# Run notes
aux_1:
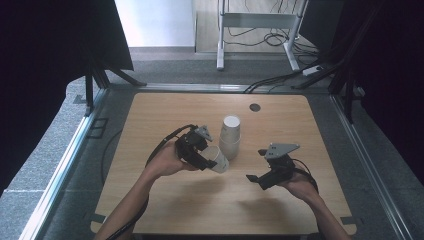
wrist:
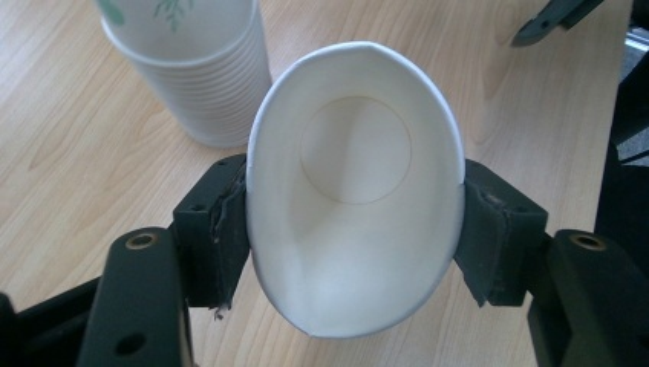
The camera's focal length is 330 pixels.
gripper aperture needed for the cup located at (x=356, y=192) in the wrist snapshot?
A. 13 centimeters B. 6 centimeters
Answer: B. 6 centimeters
